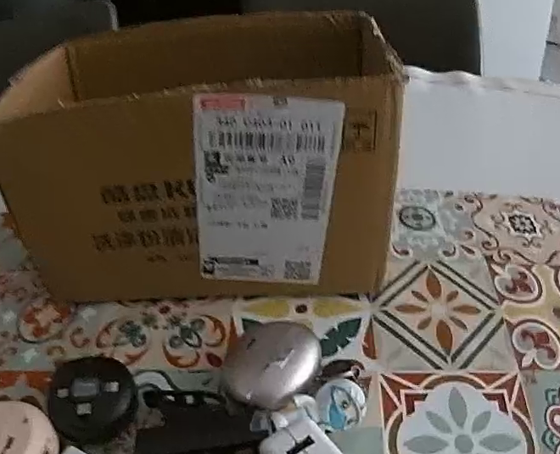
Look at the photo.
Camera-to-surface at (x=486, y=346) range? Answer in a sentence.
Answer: The surface at (x=486, y=346) appears at a camera distance of 311 millimetres.
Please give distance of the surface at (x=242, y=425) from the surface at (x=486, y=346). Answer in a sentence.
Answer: A straight line from the surface at (x=242, y=425) to the surface at (x=486, y=346) would be 167 millimetres long.
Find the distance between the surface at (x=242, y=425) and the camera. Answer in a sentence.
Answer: Looking through the camera, the surface at (x=242, y=425) is about 247 millimetres away.
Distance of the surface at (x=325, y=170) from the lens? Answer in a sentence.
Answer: The range from the camera to the surface at (x=325, y=170) is 278 millimetres.
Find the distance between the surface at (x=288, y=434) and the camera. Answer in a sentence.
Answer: The estimated depth of the surface at (x=288, y=434) from the camera is 223 millimetres.
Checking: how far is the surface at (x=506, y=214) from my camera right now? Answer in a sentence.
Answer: From the viewpoint of this photo, the surface at (x=506, y=214) is 422 millimetres away.
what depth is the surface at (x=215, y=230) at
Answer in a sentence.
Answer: Measured from the camera, the surface at (x=215, y=230) is 308 millimetres away.
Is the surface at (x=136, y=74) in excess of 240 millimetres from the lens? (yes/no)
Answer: yes
